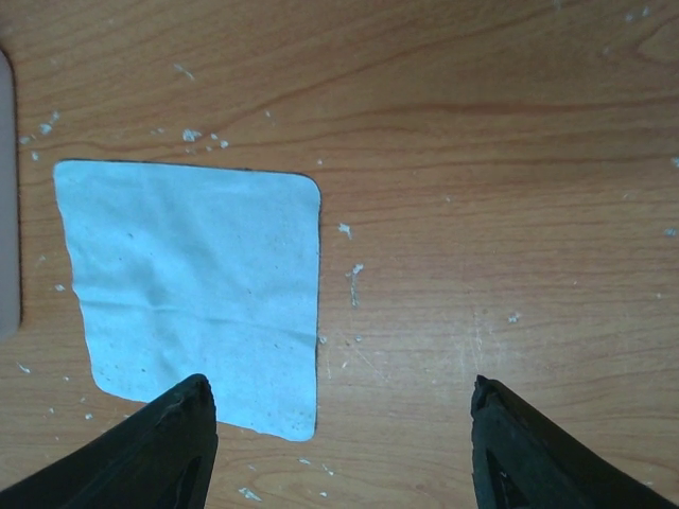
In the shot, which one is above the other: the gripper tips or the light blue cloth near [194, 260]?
the light blue cloth near [194, 260]
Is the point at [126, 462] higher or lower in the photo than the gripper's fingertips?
lower
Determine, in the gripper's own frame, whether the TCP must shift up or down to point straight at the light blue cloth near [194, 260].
down
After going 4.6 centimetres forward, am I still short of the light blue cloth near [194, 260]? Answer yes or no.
yes
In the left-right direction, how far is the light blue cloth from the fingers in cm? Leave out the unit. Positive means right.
-7.1
